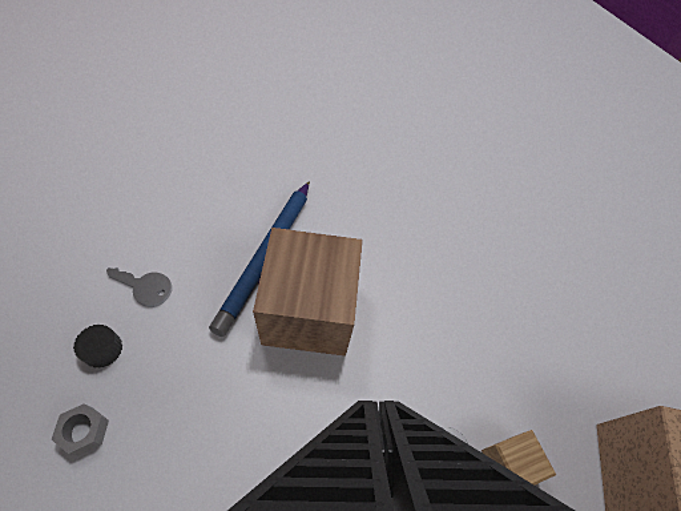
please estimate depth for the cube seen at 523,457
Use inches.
Around 8 in
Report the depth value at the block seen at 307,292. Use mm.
Around 208 mm
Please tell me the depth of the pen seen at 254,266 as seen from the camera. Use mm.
Around 255 mm
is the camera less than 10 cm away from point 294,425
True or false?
False
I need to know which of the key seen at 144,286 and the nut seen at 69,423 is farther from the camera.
The key
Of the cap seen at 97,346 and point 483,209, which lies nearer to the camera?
The cap seen at 97,346
